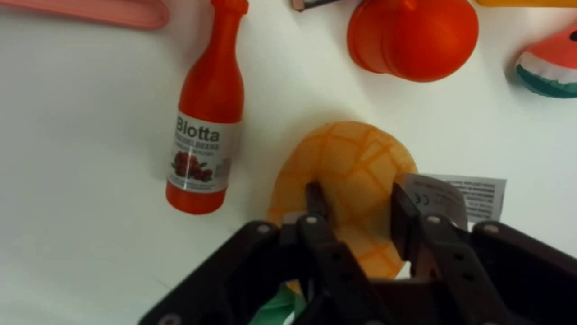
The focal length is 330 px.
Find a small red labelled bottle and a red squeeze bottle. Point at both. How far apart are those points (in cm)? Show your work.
Small red labelled bottle: at (209, 122), depth ≈ 15.6 cm
Red squeeze bottle: at (424, 40), depth ≈ 14.0 cm
Difference across the image ≈ 10.0 cm
Depth difference = 15.6 − 14.0 = 1.6 cm
Distance = √(difference across the image² + depth difference²) = √(10.0² + 1.6²) = 10.1 cm
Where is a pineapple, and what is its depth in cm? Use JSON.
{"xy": [351, 167], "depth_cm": 15.5}
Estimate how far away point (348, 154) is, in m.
0.16
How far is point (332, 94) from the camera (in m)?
0.20
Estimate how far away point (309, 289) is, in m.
0.10
